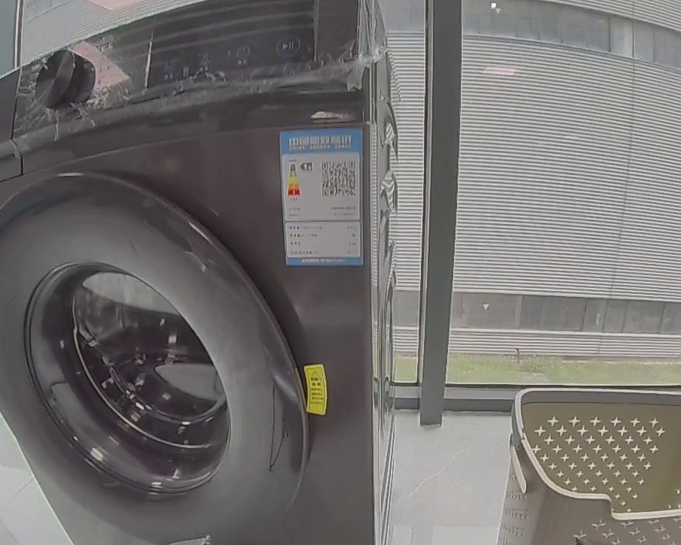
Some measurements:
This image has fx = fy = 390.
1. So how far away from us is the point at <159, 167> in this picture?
The point at <159, 167> sits about 0.341 m away.
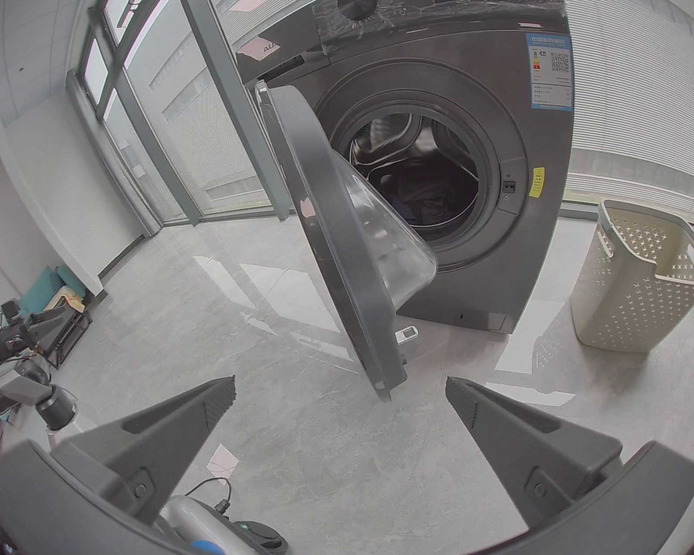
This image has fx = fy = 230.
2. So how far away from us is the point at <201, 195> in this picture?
The point at <201, 195> sits about 2.036 m away.
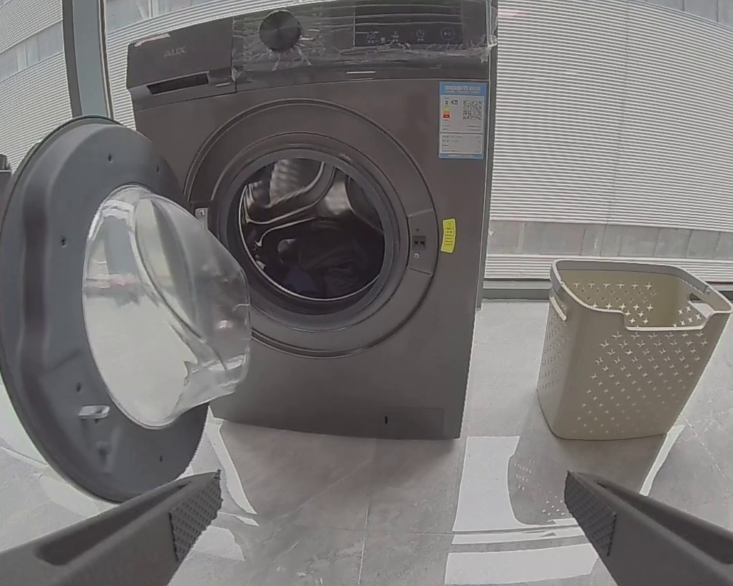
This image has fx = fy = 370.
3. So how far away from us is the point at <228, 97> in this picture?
The point at <228, 97> sits about 0.515 m away.
